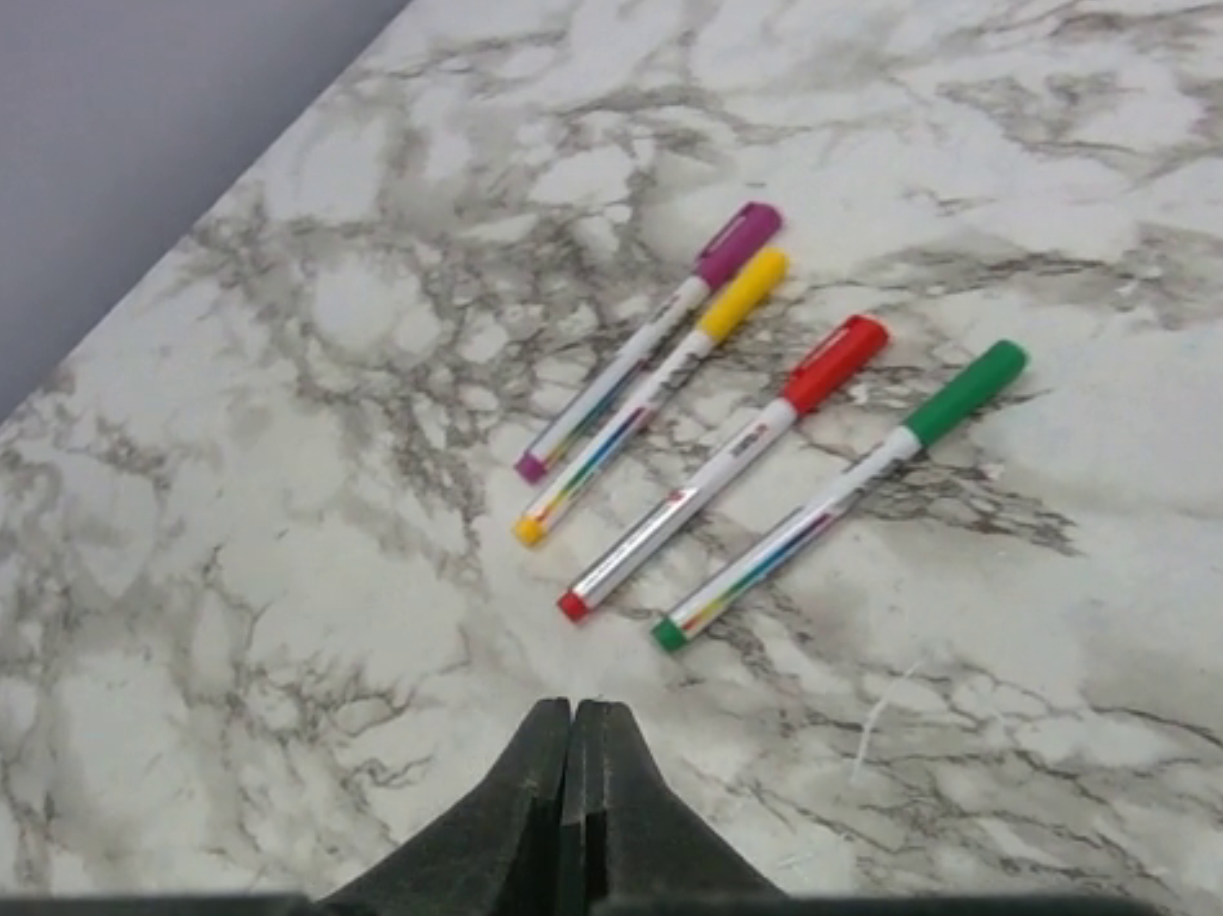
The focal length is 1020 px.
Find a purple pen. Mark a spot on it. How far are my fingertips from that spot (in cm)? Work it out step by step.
Where the fingertips would meet: pixel (577, 718), depth ≈ 14.9 cm
Purple pen: pixel (754, 225), depth ≈ 38.3 cm
Forward = object depth - fingertip depth = 38.3 - 14.9 = 23.4 cm
Right of the fingertips ≈ 5.6 cm
Down from the fingertips ≈ -15.7 cm
Distance = √(forward² + right² + down²) = √(23.4² + 5.6² + (-15.7)²) = 28.7 cm
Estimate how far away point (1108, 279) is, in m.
0.316
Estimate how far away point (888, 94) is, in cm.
40.4
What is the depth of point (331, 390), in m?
0.459
